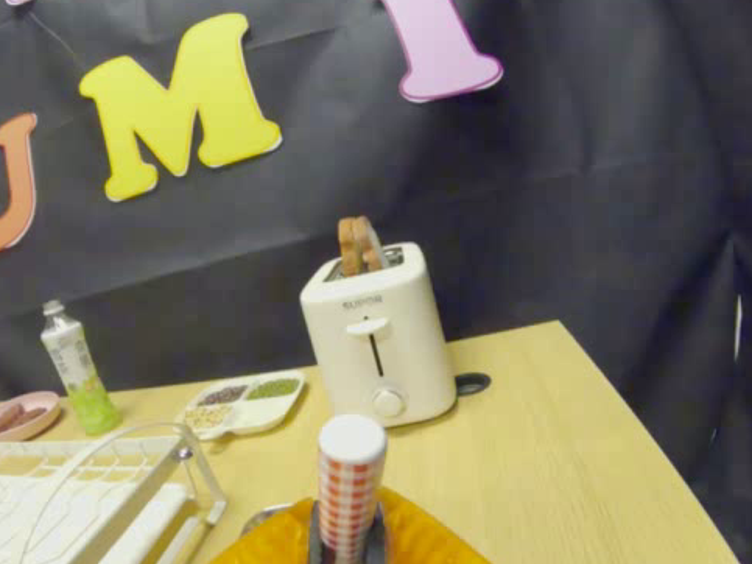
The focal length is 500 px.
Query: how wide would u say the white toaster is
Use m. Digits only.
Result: 0.119
